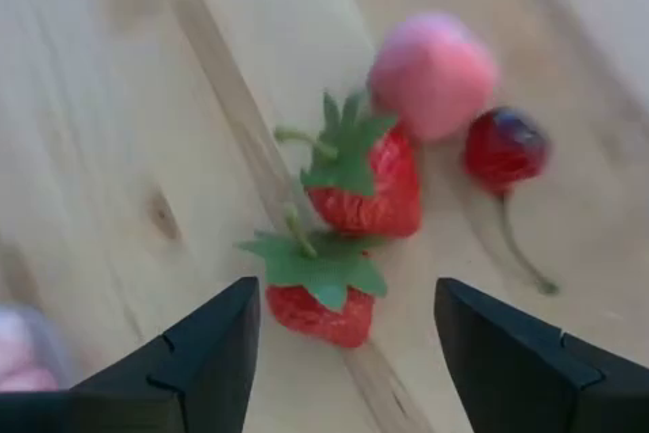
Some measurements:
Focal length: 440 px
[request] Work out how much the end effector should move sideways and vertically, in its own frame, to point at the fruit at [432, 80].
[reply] Go 1.9 centimeters to the right and 4.9 centimeters up.
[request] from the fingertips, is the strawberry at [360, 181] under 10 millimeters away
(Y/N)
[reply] N.
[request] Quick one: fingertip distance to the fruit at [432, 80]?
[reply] 5.8 centimeters, roughly.
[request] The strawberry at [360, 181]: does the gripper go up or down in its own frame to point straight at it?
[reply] Shift up.
